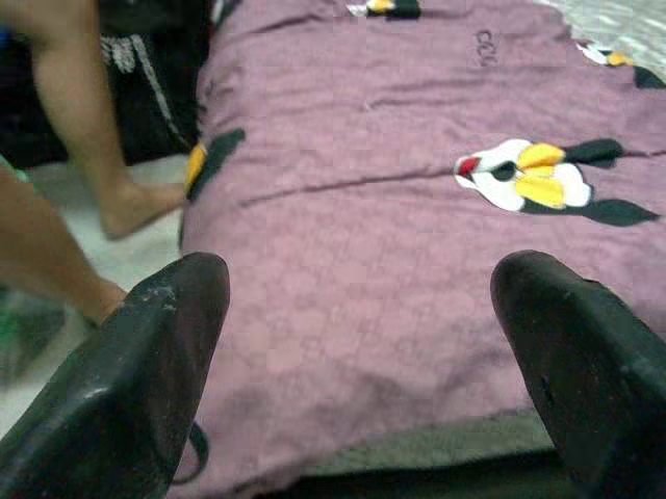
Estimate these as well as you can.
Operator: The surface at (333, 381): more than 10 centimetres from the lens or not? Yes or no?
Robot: yes
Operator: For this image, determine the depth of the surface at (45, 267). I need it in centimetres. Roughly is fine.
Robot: 54
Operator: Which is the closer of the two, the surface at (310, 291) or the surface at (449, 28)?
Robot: surface at (310, 291)
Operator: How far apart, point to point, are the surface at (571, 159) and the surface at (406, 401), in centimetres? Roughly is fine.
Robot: 26
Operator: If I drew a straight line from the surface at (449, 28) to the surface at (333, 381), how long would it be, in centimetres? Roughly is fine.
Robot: 58
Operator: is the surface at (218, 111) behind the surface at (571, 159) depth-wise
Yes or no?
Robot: yes
